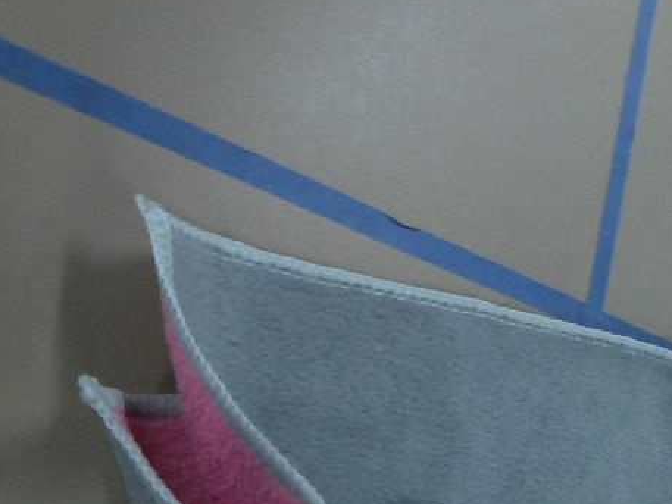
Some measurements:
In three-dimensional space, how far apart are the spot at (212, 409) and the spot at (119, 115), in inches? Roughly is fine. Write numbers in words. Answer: Three inches.
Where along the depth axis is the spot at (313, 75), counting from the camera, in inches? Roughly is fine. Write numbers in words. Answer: Nine inches.
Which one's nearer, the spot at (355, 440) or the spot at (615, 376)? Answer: The spot at (355, 440).
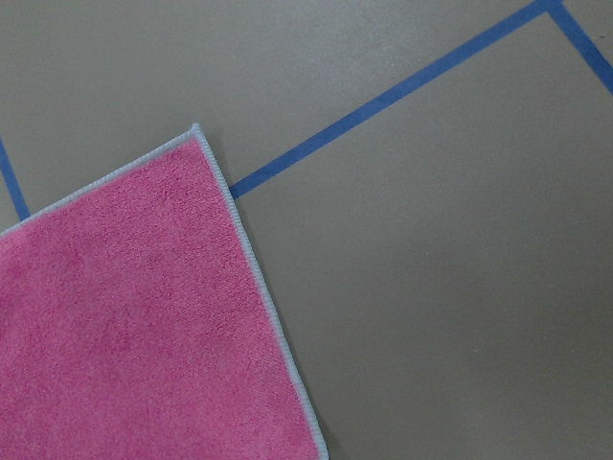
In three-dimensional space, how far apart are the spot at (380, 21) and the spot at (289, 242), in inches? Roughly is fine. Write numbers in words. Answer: Six inches.
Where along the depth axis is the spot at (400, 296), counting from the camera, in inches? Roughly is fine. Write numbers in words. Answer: Eleven inches.
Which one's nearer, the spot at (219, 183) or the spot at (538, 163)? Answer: The spot at (538, 163).
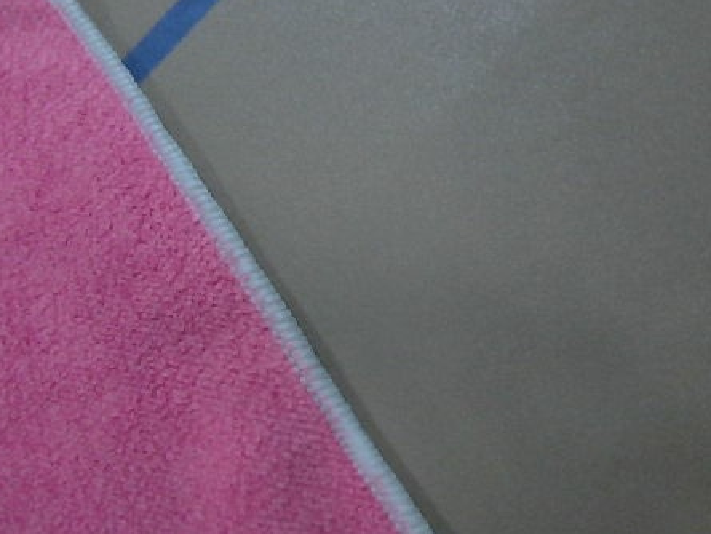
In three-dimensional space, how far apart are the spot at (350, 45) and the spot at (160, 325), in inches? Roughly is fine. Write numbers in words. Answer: Three inches.
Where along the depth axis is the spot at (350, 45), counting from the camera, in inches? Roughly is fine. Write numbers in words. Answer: Eight inches.
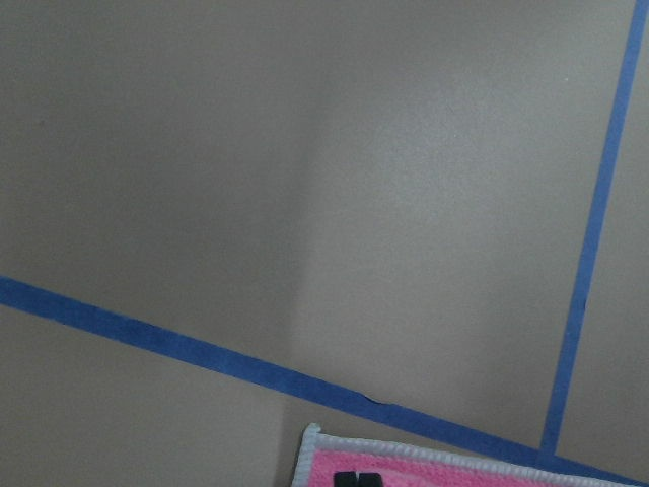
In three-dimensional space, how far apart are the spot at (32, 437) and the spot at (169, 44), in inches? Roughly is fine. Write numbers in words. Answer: Seven inches.
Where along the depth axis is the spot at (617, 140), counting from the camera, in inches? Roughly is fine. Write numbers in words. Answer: Ten inches.
